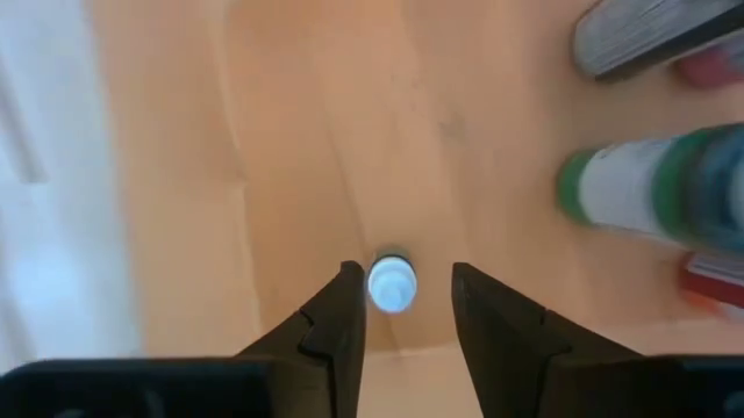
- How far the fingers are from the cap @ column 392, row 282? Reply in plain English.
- That's about 0.6 cm.
